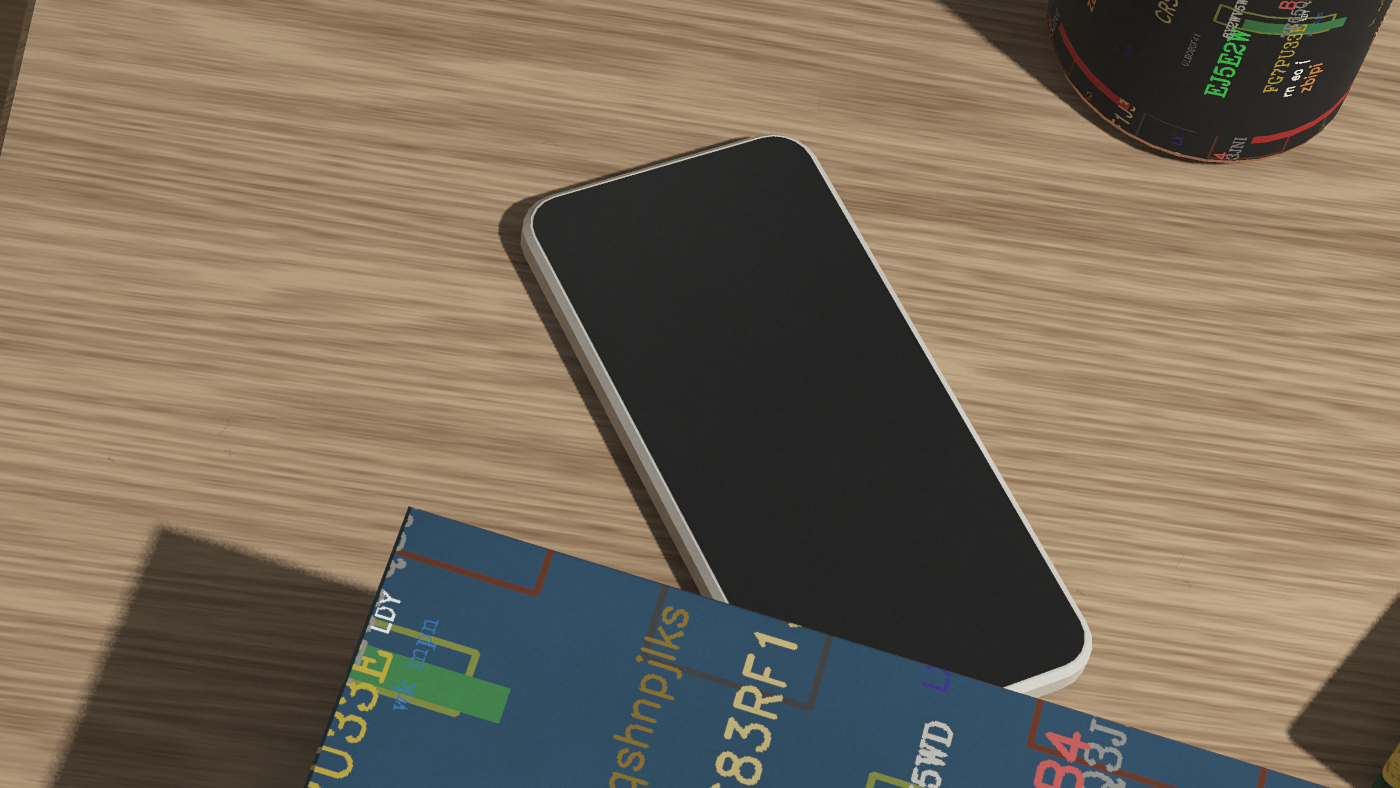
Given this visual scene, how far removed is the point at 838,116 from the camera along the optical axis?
80.7 centimetres

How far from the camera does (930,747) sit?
64.8 cm

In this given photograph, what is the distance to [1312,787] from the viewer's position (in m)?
0.66

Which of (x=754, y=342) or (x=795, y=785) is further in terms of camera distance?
(x=754, y=342)

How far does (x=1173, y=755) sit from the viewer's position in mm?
655

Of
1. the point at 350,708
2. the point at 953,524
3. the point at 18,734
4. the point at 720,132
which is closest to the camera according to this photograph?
the point at 350,708

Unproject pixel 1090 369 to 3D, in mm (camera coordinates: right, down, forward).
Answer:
(87, -5, 778)

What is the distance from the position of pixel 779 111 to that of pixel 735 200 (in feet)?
0.12

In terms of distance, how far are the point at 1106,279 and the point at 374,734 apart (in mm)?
236

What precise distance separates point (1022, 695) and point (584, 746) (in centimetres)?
8.4

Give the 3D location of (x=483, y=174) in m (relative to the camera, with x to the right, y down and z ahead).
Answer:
(-0.048, -0.049, 0.783)

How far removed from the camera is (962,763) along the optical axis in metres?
0.65

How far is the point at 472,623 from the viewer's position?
2.127 ft

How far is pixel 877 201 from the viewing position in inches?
31.31

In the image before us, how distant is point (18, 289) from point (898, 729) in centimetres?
22.3

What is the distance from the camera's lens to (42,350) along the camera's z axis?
74.0cm

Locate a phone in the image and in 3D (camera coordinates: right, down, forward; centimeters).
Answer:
[797,415], at (2.1, 0.5, 74.9)

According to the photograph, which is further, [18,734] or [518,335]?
[518,335]
